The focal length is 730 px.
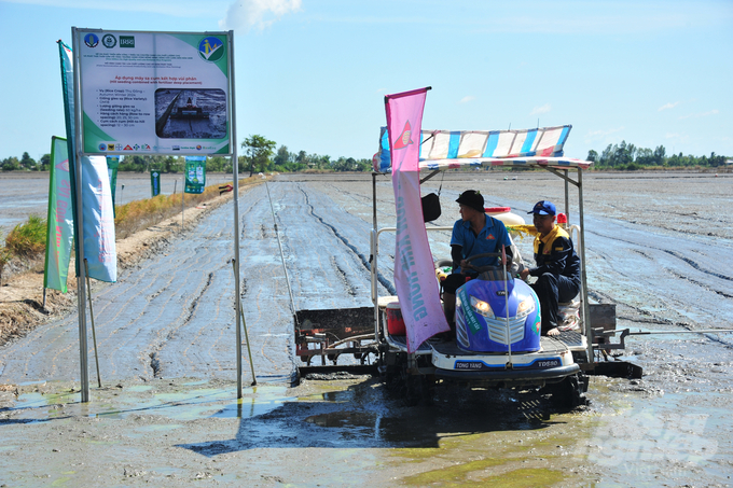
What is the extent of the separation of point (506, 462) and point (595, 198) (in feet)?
121

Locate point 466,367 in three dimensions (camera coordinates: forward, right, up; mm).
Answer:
(6289, 860, -1069)

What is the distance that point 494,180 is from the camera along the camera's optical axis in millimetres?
71812

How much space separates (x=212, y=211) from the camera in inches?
1452

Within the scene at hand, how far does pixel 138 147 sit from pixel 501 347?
4146mm

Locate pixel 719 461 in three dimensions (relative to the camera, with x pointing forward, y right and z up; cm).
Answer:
(540, 261, -161)

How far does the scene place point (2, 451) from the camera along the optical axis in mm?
5832

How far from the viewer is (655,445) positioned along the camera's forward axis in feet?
19.1

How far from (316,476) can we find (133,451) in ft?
5.29

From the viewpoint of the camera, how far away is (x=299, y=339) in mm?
8453

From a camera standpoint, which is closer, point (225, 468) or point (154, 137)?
point (225, 468)

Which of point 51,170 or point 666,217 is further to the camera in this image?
point 666,217

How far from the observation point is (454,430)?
6.47 meters

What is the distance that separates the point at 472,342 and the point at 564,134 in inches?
88.9

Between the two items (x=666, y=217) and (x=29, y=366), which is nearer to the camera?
(x=29, y=366)

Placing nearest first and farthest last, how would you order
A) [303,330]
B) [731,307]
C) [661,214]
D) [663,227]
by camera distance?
[303,330] → [731,307] → [663,227] → [661,214]

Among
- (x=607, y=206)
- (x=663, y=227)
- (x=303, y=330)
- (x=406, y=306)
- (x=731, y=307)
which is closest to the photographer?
(x=406, y=306)

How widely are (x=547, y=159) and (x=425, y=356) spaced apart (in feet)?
7.05

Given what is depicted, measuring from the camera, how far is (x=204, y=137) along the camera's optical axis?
7.55 metres

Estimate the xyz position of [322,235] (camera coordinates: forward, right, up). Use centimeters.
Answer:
(2386, -143, 28)

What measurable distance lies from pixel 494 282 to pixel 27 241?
14848 millimetres

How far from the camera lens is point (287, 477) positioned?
5.27 metres

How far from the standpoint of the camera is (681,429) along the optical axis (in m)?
6.20
